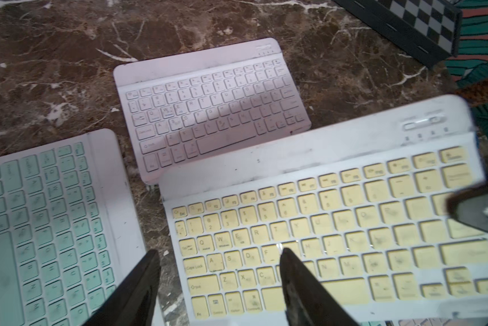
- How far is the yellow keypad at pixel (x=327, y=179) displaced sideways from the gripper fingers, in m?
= right 0.089
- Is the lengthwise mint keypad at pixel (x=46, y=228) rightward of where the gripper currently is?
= no
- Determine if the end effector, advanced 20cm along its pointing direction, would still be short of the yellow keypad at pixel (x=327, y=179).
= no
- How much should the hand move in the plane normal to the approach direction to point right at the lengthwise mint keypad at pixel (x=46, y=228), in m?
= left 0.178, down 0.068
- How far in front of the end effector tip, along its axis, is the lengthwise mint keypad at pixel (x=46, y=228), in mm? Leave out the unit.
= 80
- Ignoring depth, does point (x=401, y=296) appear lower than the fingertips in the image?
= yes
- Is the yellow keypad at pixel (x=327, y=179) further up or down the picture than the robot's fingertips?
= up
